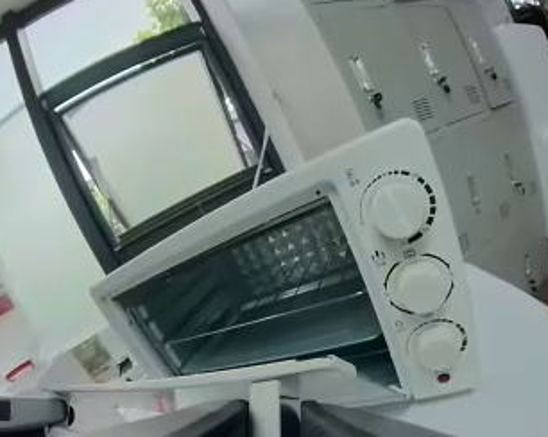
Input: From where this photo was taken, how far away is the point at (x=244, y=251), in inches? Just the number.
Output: 20
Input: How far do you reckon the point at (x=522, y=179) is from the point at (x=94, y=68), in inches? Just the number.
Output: 80
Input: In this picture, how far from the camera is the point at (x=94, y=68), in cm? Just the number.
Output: 118
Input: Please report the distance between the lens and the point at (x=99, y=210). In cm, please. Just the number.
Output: 118
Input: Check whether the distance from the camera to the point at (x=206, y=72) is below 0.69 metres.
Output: No.
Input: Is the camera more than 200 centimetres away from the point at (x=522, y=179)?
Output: No.
